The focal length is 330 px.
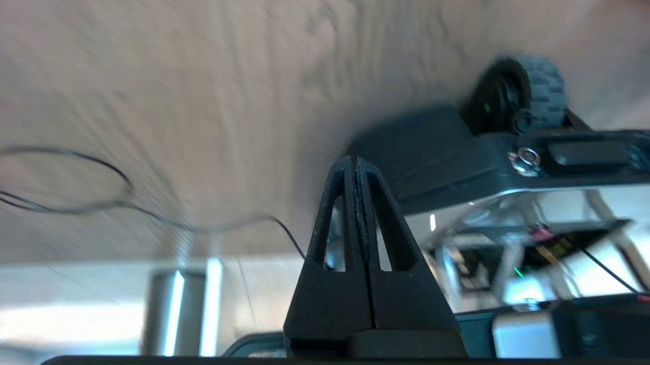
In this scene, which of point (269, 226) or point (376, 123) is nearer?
point (376, 123)

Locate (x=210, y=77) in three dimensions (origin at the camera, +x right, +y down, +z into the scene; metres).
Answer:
(-0.168, -0.163, 0.484)

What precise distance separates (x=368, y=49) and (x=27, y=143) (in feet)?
1.979

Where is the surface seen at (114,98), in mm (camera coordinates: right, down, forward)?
(-320, -138, 498)

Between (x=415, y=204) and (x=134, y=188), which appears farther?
(x=134, y=188)

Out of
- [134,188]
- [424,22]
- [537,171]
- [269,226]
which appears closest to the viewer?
[537,171]

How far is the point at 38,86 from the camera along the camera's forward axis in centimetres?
46.9

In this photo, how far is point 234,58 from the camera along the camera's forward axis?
0.459m

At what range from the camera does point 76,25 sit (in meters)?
0.395

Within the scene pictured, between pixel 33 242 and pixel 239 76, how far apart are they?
0.865m

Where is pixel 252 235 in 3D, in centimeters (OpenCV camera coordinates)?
(-22.5, 14.7, 102.6)

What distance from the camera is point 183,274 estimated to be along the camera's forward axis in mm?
1138

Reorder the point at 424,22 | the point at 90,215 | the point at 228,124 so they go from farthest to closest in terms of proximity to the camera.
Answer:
the point at 90,215
the point at 228,124
the point at 424,22

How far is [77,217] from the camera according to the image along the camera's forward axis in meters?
0.812

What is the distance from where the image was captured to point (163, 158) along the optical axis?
641 millimetres

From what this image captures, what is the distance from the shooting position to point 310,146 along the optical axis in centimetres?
66.0

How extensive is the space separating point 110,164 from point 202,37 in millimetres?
369

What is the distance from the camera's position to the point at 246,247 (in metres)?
1.105

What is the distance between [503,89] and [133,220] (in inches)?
34.58

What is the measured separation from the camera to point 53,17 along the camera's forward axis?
15.16 inches

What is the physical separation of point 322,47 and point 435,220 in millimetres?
281

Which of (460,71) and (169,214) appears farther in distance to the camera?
(169,214)

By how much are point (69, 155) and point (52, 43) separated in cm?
26.2
